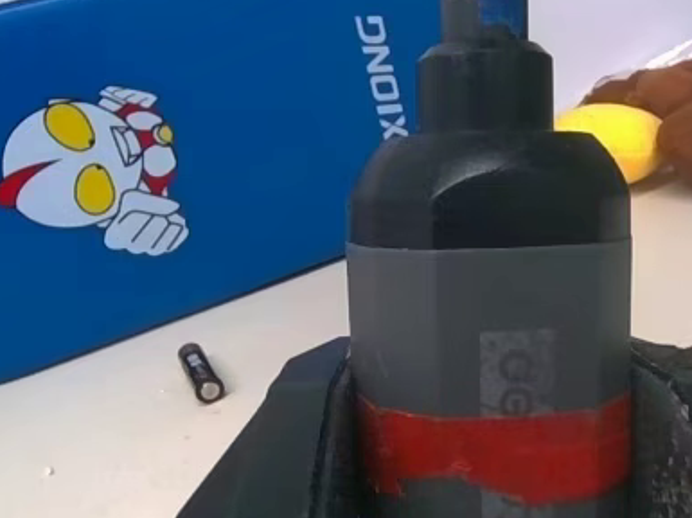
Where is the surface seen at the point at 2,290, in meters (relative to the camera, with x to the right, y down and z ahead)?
(-0.179, 0.017, 0.391)

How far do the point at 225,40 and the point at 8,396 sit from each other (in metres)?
0.223

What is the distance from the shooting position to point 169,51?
1.273 feet

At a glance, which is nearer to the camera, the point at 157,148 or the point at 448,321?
the point at 448,321

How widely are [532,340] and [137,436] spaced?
284mm

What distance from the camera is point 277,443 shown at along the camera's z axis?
73 mm

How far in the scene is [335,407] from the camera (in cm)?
8.0

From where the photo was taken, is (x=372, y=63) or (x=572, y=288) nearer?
(x=572, y=288)

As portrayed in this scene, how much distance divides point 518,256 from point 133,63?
0.349m

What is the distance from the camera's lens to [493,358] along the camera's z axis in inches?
2.92

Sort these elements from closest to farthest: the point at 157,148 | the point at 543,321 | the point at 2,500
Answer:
the point at 543,321, the point at 2,500, the point at 157,148

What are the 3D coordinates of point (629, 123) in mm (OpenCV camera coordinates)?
(186, -89, 454)

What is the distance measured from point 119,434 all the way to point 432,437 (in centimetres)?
28.3

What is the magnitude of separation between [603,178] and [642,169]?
41.1 cm

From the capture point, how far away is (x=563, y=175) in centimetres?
7.6

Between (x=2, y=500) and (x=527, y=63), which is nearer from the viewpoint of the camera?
(x=527, y=63)

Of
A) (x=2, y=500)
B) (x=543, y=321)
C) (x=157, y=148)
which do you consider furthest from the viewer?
(x=157, y=148)

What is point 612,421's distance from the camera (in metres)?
0.077

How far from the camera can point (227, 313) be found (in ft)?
1.400

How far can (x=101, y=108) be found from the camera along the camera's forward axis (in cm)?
38.3

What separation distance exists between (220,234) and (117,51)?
11.1cm

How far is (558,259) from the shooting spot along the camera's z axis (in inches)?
2.93

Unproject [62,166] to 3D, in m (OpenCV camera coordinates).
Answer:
(-0.145, -0.047, 0.384)
